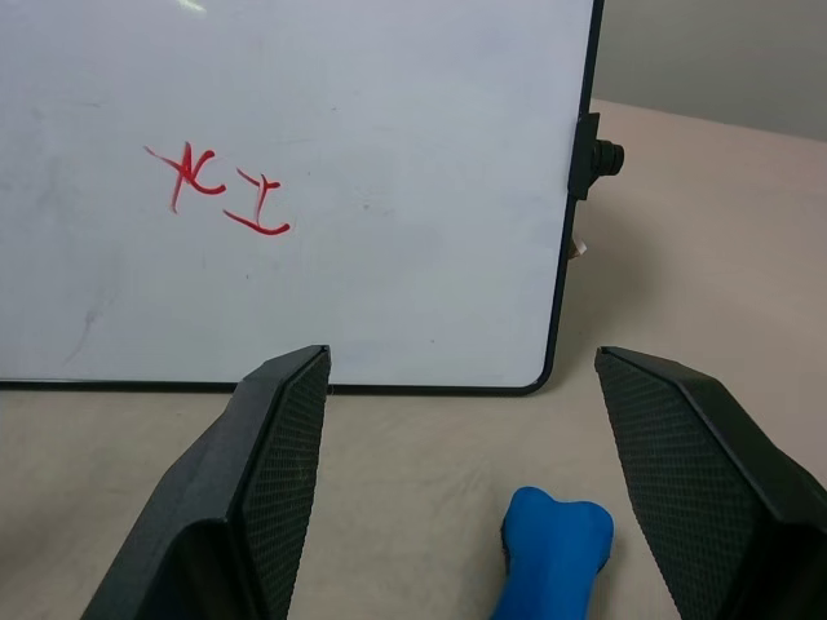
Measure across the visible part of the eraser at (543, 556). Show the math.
Real size: about 3.2 cm
Endpoints: (505, 552), (605, 565)
Size in pixels = sqrt((605 - 505)^2 + (565 - 552)^2) = 101 px
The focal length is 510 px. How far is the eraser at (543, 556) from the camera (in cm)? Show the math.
Depth = focal length * real size / size in pixels = 510 * 3.2 / 101 = 16.2 cm
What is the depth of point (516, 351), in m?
0.236
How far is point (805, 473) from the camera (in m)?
0.063
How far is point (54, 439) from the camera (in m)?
0.193
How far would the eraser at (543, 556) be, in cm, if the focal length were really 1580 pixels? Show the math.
Depth = focal length * real size / size in pixels = 1580 * 3.2 / 101 = 50.1 cm
